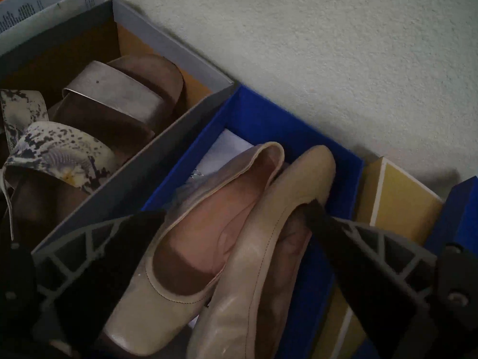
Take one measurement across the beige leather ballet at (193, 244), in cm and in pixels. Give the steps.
Actual size ≈ 22.0 cm
Opposite edges: (133, 354), (246, 150)
Size in the image = sqrt((246 - 133)^2 + (354 - 150)^2) = 233 px
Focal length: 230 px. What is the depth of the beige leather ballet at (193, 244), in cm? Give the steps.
Distance from the camera = focal length * actual size / size in the image = 230 * 22.0 / 233 = 21.7 cm
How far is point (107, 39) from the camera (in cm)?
26.4
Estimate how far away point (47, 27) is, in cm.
19.8
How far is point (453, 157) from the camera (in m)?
0.26
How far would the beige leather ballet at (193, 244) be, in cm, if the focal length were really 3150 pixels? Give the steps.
Distance from the camera = focal length * actual size / size in the image = 3150 * 22.0 / 233 = 297.4 cm
